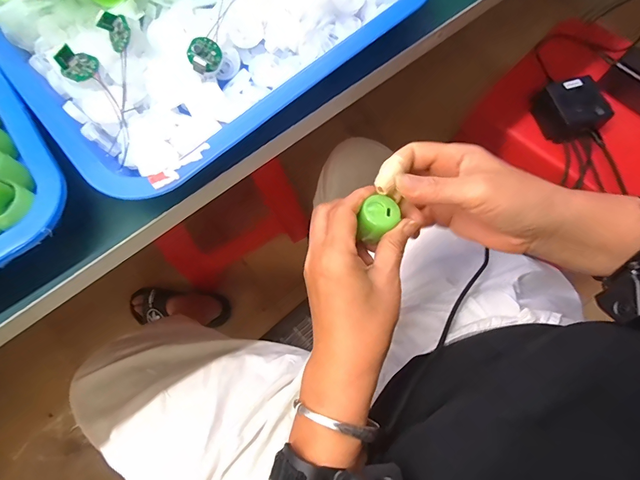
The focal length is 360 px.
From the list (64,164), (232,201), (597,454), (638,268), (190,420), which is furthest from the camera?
(232,201)

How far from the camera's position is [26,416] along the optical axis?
3.187 feet

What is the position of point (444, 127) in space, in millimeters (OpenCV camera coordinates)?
(406, -369, 1184)

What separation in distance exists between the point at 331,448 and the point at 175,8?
344mm

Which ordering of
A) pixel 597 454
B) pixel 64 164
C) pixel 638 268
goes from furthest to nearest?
pixel 638 268 > pixel 64 164 > pixel 597 454

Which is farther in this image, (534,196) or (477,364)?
(477,364)

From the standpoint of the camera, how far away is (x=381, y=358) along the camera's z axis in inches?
9.41

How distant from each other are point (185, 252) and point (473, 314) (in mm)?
708

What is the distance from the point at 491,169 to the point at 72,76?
0.298m

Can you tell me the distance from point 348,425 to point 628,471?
0.146 metres

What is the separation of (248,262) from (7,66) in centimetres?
74.7

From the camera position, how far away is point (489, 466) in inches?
8.23

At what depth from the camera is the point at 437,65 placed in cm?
108.8

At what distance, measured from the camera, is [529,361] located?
248 mm

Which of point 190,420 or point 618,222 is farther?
point 190,420

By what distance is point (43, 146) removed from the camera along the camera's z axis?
235mm

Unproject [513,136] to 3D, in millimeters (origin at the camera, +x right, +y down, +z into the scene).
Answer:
(300, -161, 562)

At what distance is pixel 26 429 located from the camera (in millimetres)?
962

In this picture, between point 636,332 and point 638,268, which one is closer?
point 636,332

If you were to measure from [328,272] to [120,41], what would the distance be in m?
0.225

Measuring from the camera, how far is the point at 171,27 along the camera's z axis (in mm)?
281

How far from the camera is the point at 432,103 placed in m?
1.146

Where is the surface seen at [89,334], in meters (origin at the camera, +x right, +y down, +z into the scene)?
(-0.725, 0.298, 1.140)
